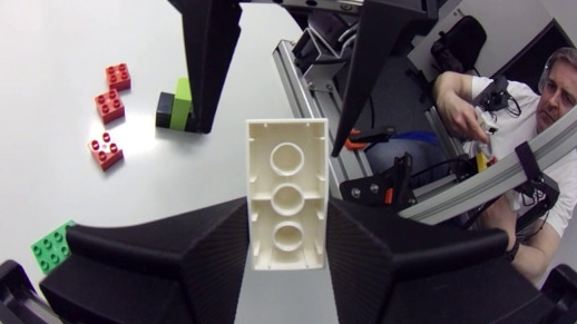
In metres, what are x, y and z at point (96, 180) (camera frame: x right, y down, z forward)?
(-0.209, 0.027, 0.218)

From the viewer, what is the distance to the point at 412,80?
241.0cm

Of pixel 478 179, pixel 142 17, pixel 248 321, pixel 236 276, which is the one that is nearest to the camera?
pixel 236 276

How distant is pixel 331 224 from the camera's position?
0.307ft

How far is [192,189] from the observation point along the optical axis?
0.894 feet

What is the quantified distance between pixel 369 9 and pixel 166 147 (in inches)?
10.34

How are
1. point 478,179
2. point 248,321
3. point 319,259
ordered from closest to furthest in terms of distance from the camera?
point 319,259 < point 478,179 < point 248,321

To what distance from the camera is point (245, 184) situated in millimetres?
308

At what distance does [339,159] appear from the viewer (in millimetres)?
350

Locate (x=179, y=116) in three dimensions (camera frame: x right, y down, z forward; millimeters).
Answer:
(-125, -50, 269)

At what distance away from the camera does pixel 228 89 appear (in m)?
0.36

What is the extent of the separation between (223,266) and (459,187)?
232mm

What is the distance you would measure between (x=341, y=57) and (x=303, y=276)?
1.031 feet

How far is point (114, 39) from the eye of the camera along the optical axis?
290 mm

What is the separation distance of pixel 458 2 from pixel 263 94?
349.9 cm

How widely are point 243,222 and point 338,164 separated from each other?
264 millimetres

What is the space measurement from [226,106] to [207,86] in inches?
8.99

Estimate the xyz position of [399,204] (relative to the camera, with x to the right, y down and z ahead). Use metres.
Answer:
(0.156, 0.063, 0.332)

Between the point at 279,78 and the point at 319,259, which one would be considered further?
the point at 279,78

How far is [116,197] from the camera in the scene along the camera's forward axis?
0.22 meters

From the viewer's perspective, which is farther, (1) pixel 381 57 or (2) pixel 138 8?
(2) pixel 138 8

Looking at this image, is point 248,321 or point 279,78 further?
point 279,78

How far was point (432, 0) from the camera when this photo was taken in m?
0.10
